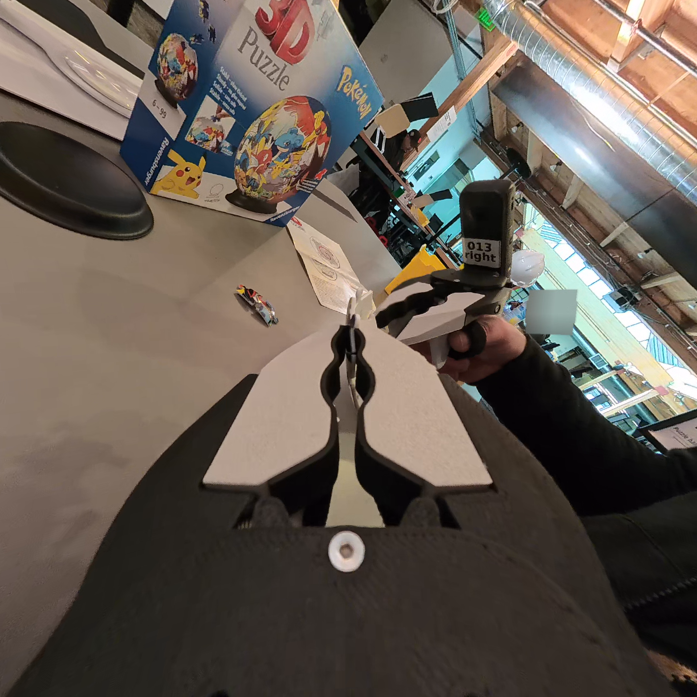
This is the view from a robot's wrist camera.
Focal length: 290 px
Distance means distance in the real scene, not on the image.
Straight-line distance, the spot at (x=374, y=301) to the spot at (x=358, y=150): 229.2 centimetres.
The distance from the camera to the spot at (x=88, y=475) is 11.6 centimetres.
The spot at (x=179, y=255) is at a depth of 22.8 centimetres.
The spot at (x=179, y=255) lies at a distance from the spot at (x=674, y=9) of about 467.2 centimetres.
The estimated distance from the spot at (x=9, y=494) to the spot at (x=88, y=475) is 2.1 centimetres.
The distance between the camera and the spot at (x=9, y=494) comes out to 9.9 centimetres.
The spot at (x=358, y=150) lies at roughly 227.9 centimetres from the camera.
